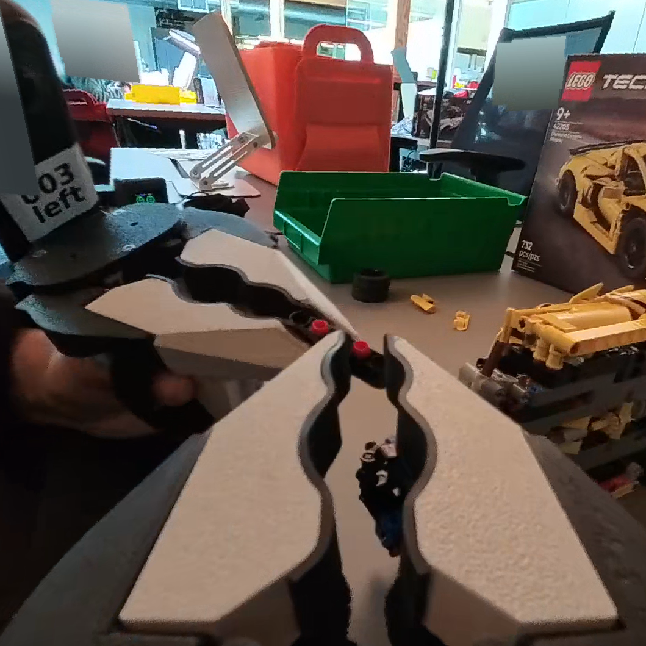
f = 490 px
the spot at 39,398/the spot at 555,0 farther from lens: the spot at 555,0
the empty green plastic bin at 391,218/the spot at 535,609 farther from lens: the empty green plastic bin at 391,218
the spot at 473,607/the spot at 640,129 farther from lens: the spot at 640,129
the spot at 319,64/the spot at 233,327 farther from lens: the spot at 319,64
